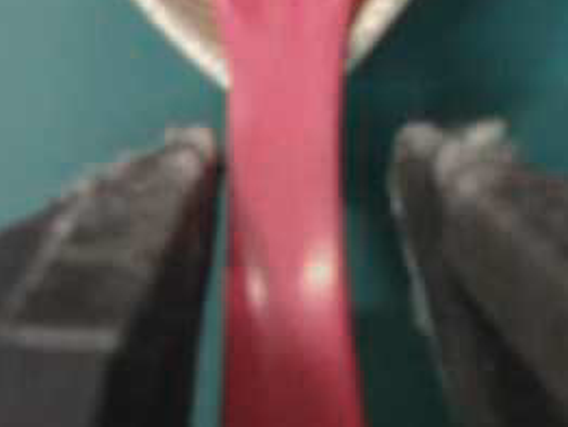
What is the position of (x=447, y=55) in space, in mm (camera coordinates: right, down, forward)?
(24, -23, 206)

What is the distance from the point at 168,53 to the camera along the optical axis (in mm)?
209

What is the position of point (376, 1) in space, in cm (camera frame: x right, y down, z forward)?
(1.2, -2.8, 18.7)

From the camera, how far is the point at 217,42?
183 mm

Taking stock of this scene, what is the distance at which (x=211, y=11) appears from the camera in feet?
0.626

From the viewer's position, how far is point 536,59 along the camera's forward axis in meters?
0.205

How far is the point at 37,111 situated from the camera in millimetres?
206

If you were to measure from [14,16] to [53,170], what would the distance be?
0.027 meters

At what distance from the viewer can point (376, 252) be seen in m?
0.195

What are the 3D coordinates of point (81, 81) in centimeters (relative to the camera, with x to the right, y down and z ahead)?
(-3.0, -2.0, 20.8)

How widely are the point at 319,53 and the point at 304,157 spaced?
0.015 m

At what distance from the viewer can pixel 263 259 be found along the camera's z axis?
165mm

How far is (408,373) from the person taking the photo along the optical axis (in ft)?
0.618

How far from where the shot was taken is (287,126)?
0.171 m
